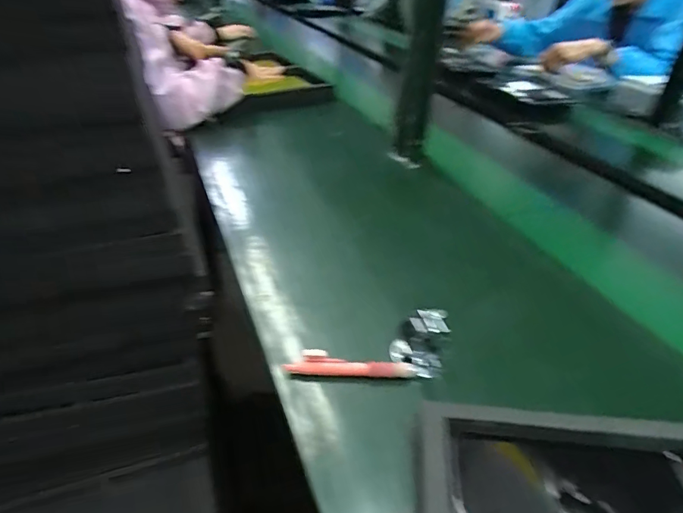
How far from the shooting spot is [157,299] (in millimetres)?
759

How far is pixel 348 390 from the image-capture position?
16.59 inches

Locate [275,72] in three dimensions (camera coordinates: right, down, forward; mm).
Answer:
(-180, -499, 1207)

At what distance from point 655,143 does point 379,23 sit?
1549 mm

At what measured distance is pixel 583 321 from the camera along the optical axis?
1.617 ft

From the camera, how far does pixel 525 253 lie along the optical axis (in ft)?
1.906

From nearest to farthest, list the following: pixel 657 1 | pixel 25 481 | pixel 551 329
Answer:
pixel 551 329, pixel 25 481, pixel 657 1

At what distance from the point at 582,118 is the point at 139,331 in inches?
47.98

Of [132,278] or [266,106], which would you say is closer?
[132,278]

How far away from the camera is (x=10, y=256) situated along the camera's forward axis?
25.68 inches

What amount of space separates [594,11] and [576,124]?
766 mm

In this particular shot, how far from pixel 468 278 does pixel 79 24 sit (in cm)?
57.6

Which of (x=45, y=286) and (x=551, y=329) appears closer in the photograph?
(x=551, y=329)

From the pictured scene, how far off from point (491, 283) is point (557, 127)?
0.855 metres

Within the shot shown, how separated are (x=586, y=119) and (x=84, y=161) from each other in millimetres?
1209

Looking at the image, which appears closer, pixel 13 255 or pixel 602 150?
pixel 13 255

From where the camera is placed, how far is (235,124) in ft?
3.335

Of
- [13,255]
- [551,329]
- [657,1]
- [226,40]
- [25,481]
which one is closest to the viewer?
[551,329]

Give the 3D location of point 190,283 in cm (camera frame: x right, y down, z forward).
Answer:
(-26.0, 4.7, 76.7)

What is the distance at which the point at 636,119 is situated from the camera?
1.182m

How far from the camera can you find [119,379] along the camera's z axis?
0.828 meters

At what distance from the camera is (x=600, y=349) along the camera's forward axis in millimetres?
465

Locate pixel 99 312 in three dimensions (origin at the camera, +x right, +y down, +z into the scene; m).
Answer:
(-0.405, 0.093, 0.744)
